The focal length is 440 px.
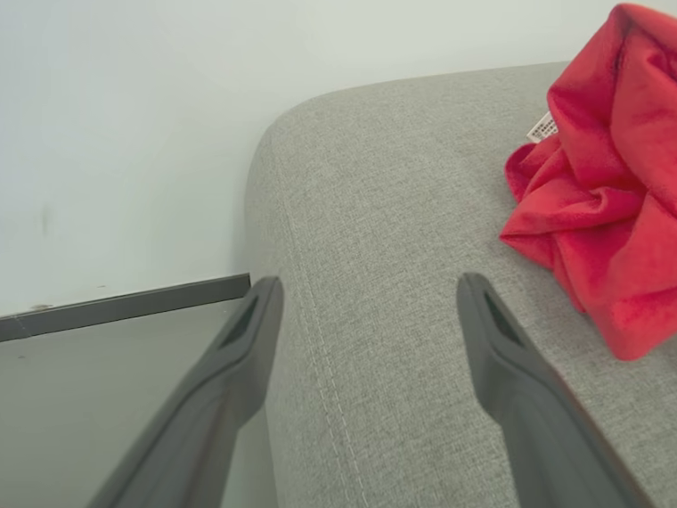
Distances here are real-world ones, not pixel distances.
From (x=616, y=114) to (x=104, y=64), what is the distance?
420 mm

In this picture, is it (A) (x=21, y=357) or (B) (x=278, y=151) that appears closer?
(B) (x=278, y=151)

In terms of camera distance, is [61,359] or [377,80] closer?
[377,80]

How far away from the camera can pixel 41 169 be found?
0.462 metres

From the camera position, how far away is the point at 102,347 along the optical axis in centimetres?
58.7

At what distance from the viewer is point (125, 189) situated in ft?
1.627

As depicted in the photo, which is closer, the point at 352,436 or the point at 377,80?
the point at 352,436

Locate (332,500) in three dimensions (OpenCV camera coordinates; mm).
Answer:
(-2, 97, 168)

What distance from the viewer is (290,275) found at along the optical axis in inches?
9.93

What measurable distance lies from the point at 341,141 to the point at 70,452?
462mm

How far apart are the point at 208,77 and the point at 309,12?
0.114 m

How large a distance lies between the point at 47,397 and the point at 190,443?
595 millimetres

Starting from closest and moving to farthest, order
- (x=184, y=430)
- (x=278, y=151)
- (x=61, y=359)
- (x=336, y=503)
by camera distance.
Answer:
(x=184, y=430) < (x=336, y=503) < (x=278, y=151) < (x=61, y=359)

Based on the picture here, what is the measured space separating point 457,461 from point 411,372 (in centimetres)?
3.8

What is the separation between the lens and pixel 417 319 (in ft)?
0.630

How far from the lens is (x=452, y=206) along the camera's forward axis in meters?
0.236

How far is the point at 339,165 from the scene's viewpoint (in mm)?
290

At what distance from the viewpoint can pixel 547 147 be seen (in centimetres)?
21.8

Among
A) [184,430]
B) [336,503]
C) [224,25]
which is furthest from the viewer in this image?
[224,25]

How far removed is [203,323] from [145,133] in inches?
10.53

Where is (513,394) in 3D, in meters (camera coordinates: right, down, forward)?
(0.030, 0.024, 0.074)

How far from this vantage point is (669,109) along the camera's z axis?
0.486ft

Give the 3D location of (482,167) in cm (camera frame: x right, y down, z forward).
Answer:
(8.4, -5.0, 25.6)
